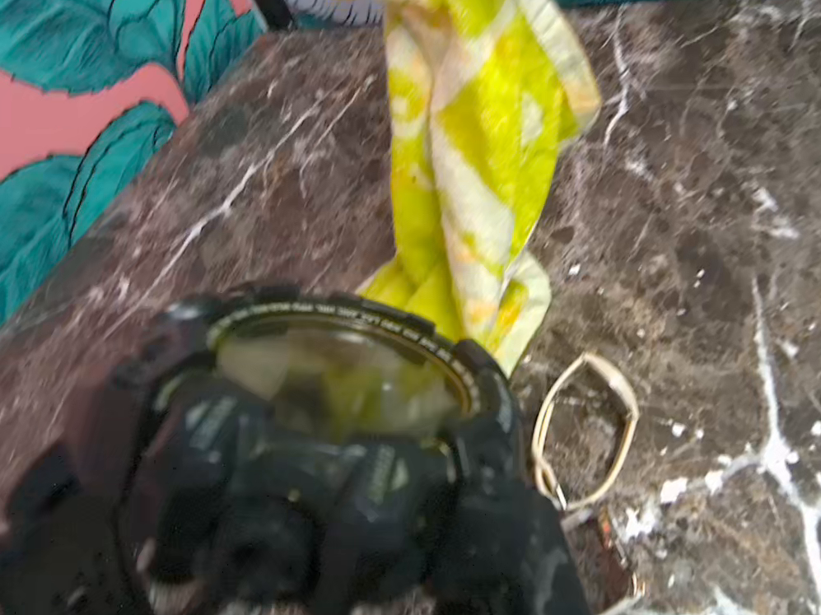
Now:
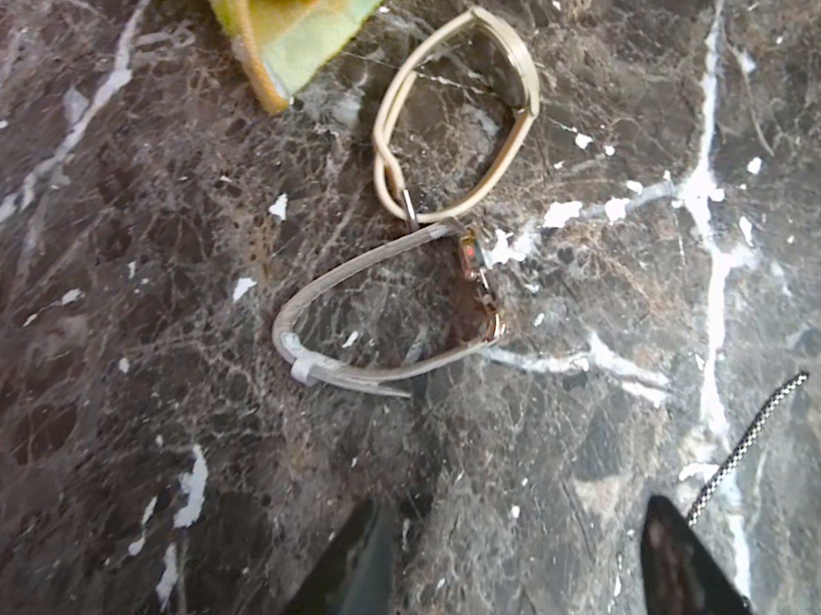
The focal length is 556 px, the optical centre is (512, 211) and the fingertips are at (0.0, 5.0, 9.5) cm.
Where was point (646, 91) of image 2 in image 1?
[718, 384]
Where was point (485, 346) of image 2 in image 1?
[631, 606]
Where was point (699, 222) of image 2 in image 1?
[783, 482]
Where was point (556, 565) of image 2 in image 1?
out of view
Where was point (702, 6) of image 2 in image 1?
[745, 313]
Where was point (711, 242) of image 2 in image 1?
[796, 498]
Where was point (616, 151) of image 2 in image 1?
[704, 434]
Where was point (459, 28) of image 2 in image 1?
[576, 369]
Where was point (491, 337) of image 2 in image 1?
[632, 595]
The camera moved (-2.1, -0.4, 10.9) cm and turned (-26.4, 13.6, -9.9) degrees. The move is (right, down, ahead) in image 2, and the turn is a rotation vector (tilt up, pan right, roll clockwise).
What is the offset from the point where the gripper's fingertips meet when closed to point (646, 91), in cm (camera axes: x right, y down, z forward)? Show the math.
Same point in image 1: (718, 384)
Lens distortion: small
Without the rotation = (718, 384) rotated by (26.4, -13.6, 9.9) degrees = (563, 139)
Disparity in x = 563 − 646 = -83 px
Pixels from centre = 563 − 512 = 51 px
Depth = (focal length × move right − pixels from centre × move ahead) / disparity = (556 × (-2.1) − 51 × 10.9) / (-83) = (-1167.6 − 555.9) / (-83) = -1723.5 / (-83) = 20.8 cm
Right of the camera ≈ 5.1 cm
Down from the camera ≈ -4.2 cm
Offset = (right, down, depth) − fingertips = (5.1, -4.2, 20.8) − (0.0, 5.0, 9.5) = (5.1, -9.2, 11.3) cm
Between the fingers? no
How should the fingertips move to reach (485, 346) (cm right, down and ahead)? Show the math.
Same point in image 1: (631, 606)
Lens distortion: small, but non-square pixels can throw off triangulation
Depth ≈ 16.8 cm
Right of the camera ≈ -0.8 cm
Down from the camera ≈ 3.8 cm
Offset = (right, down, depth) − fingertips = (-0.8, 3.8, 16.8) − (0.0, 5.0, 9.5) = (-0.8, -1.2, 7.3) cm
Between the fingers? no
